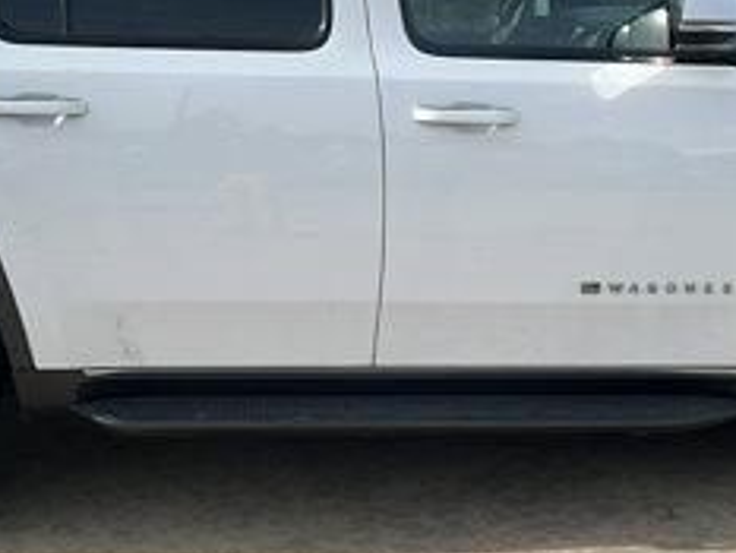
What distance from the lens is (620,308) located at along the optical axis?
166 inches

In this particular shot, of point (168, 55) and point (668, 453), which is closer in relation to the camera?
point (168, 55)

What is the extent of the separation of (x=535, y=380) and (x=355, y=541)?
698 millimetres

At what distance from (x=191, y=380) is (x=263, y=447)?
35.0 inches

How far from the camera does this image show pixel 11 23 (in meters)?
3.94

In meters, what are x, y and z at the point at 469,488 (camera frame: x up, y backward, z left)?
(-0.66, -4.66, -0.32)

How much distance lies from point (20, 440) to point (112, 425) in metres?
1.19

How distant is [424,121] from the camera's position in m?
4.00

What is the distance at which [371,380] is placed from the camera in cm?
425

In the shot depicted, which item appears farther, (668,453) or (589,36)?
(668,453)

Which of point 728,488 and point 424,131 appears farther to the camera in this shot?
point 728,488

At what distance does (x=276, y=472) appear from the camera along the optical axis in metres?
4.78

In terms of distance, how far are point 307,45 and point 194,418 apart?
108 centimetres

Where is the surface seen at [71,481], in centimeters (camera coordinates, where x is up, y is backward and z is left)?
(-65, -468, 95)

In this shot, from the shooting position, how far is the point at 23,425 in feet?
17.3

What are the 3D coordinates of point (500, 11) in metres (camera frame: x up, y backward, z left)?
(0.77, -4.21, -0.38)

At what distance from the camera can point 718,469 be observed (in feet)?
16.0

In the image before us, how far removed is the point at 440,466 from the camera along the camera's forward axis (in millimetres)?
4857

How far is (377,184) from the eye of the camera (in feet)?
13.2

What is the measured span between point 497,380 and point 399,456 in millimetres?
777

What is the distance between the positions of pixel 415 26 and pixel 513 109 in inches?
14.3
